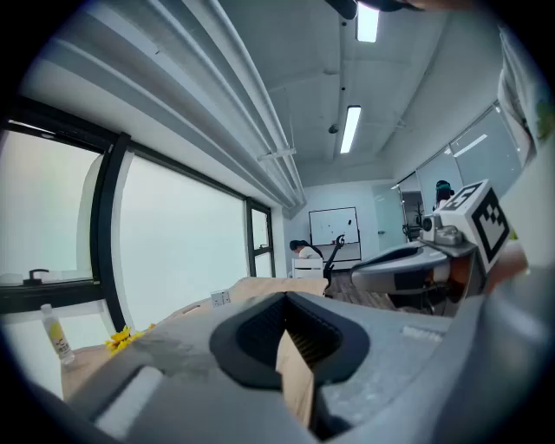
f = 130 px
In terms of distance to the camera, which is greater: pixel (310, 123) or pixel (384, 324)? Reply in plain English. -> Pixel (310, 123) lies farther out.
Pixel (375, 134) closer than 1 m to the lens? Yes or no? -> no
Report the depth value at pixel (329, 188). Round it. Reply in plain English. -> It's about 3.0 m away.
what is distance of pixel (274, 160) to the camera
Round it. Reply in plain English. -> 1.4 m.
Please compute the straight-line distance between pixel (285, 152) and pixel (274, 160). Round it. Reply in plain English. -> 0.2 m or so.
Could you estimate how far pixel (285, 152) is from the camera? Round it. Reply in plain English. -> Its depth is about 1.2 m.
